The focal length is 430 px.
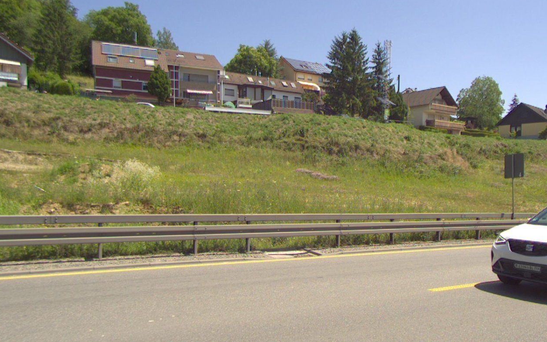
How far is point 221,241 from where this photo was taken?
10.4 meters

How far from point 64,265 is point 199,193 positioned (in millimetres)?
7094

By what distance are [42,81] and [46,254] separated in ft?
171

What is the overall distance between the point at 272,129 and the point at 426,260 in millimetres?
36006

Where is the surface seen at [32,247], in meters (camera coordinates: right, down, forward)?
(-4.65, 1.43, 8.47)

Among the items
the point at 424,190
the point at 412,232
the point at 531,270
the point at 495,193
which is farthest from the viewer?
the point at 495,193

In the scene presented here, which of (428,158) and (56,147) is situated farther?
(428,158)

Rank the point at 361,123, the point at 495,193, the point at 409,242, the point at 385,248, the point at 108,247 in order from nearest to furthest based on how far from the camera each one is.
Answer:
the point at 108,247 < the point at 385,248 < the point at 409,242 < the point at 495,193 < the point at 361,123

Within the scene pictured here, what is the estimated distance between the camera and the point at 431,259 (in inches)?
370

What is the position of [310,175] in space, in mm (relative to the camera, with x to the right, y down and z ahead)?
(2905, 349, 33151)

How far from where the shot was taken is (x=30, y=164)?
95.5 ft

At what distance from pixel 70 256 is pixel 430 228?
10.7m

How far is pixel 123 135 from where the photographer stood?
38.6 m

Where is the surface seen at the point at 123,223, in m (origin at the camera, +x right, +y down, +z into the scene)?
(-3.52, 1.19, 10.29)

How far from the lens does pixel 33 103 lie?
38194mm

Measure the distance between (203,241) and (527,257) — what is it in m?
6.77

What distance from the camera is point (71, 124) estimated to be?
124 ft

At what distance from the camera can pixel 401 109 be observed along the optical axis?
6940 cm

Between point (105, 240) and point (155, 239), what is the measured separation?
106 centimetres

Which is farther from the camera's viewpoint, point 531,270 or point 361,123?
point 361,123

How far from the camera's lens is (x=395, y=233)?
42.4ft

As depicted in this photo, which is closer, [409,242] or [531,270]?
[531,270]

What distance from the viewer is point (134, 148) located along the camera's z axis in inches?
1454
